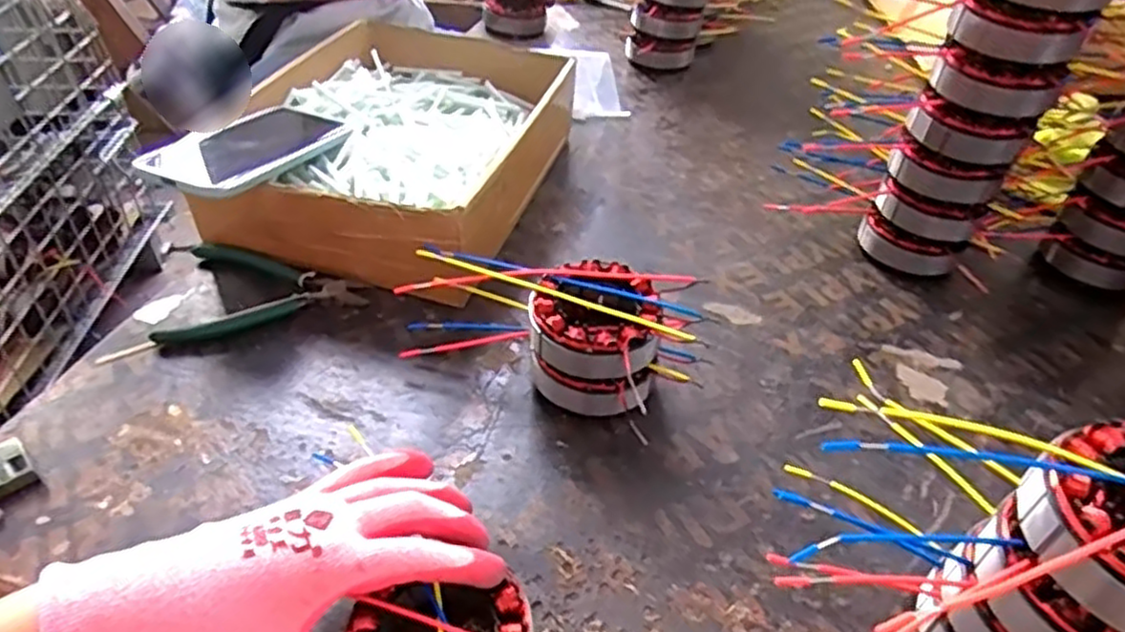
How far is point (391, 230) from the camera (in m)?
0.621
